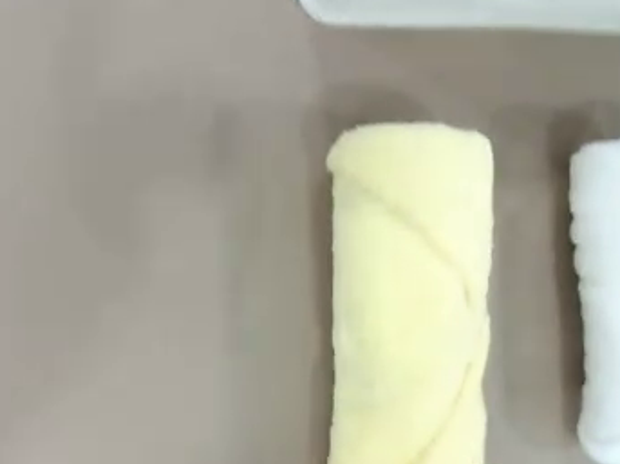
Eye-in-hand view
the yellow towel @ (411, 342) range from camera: 29 centimetres.
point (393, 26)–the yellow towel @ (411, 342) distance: 18 centimetres.
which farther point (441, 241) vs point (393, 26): Point (393, 26).
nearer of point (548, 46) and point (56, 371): Point (56, 371).
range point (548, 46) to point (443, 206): 18 centimetres.
